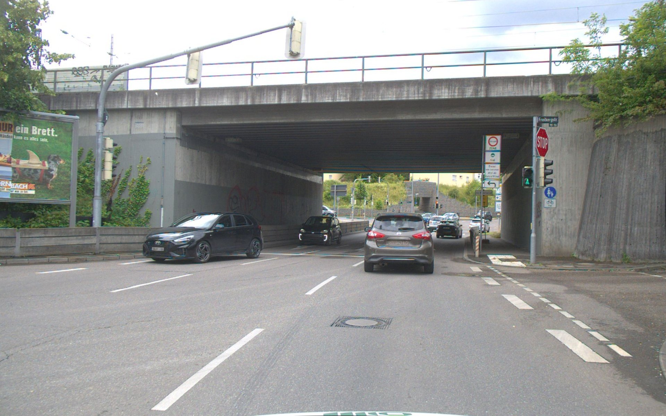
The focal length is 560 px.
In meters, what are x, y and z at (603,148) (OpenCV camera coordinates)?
(8.82, -1.77, 18.64)

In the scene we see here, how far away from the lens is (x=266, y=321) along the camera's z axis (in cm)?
767

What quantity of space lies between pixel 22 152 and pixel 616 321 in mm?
17856

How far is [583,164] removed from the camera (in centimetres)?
1980

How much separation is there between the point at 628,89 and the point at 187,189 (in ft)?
56.5

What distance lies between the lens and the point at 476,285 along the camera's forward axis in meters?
11.7

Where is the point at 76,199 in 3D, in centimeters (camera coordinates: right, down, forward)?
(-897, -17, 1918)

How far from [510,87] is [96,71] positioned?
17124 mm

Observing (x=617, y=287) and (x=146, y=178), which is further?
(x=146, y=178)

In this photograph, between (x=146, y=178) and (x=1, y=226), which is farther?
(x=146, y=178)

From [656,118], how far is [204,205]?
1834 cm

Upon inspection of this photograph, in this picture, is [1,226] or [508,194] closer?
[1,226]

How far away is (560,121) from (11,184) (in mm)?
17350

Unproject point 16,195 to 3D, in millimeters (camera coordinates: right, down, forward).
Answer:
(-10435, -277, 18143)

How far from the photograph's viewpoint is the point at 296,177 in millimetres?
39694

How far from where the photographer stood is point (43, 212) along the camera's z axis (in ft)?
68.2

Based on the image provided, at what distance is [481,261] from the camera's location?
18288mm

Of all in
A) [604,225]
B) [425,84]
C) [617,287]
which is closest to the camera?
[617,287]

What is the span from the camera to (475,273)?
1451cm

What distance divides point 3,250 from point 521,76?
1795cm

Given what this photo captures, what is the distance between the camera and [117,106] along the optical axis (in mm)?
23699

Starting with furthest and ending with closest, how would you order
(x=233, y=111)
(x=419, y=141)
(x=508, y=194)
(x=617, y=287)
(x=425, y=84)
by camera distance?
(x=508, y=194) → (x=419, y=141) → (x=233, y=111) → (x=425, y=84) → (x=617, y=287)

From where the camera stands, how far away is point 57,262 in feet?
51.4
